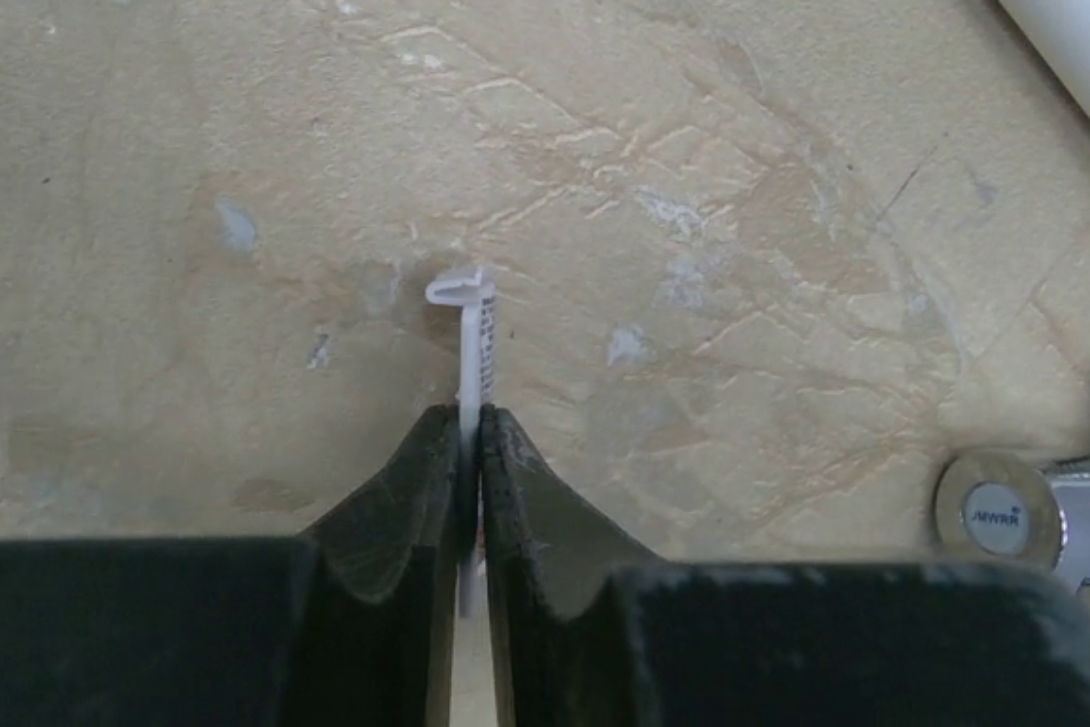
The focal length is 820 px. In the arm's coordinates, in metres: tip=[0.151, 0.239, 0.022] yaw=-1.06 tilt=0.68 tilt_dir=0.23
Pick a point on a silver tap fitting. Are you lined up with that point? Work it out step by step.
Silver tap fitting: at (1087, 518)
Going straight down, the gripper lands at: (462, 416)
Error right in the picture: about 0.125 m
Error up in the picture: about -0.024 m
Picture right, in the arm's axes = (cos(yaw), sin(yaw)) = (cos(-1.06), sin(-1.06)) = (0.489, -0.872)
Picture up, in the arm's axes = (-sin(yaw), cos(yaw)) = (0.872, 0.489)
Move = error right * picture right + error up * picture up = 0.125 * (0.489, -0.872) + (-0.024) * (0.872, 0.489) = (0.040, -0.121) m
New position = tip + move = (0.151, 0.239) + (0.040, -0.121) = (0.191, 0.118) m
Length of the move = sqrt(0.040^2 + (-0.121)^2) = 0.127 m
Lined up (within 0.02 m)? 0.127 >= 0.02, so no
